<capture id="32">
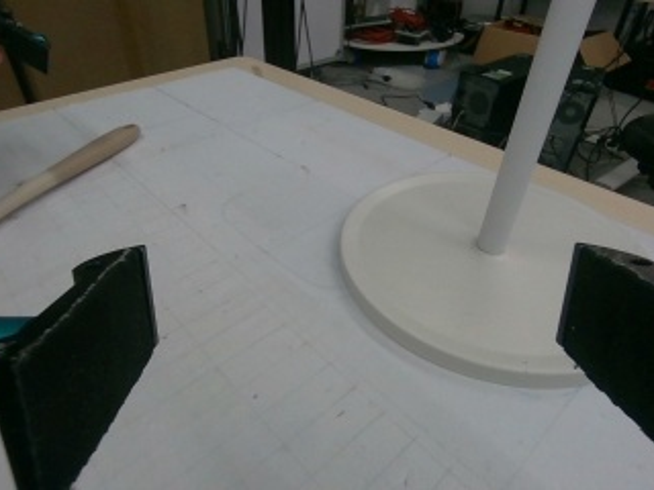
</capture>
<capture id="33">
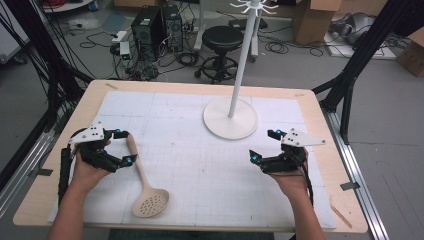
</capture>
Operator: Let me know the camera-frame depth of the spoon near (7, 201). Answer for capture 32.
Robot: Roughly 0.344 m
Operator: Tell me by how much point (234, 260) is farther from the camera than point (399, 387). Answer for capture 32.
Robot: Roughly 0.078 m
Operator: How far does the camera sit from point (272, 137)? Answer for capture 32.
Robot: Roughly 0.469 m
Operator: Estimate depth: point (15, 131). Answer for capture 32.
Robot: Roughly 0.472 m
